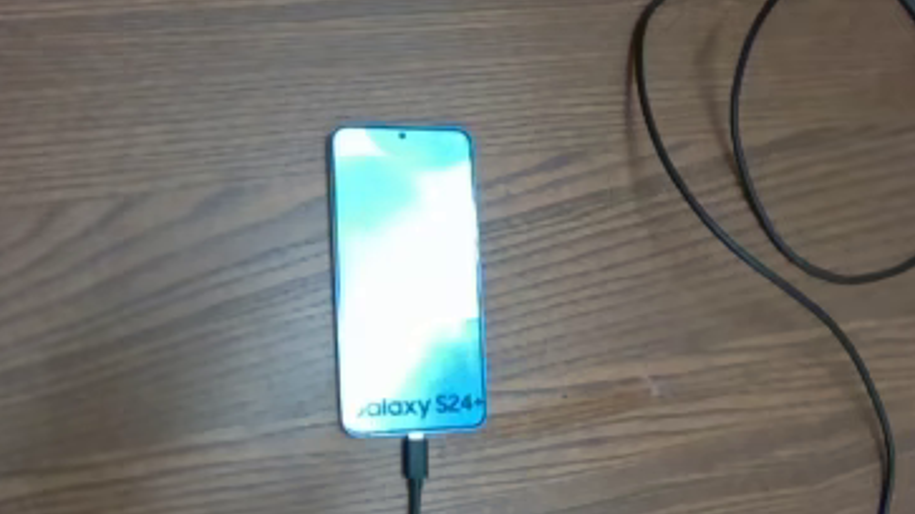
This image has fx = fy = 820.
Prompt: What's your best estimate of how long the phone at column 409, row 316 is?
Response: about 15.7 centimetres

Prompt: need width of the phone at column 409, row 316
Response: about 7.6 centimetres

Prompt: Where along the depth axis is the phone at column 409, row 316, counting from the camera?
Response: about 42.0 centimetres

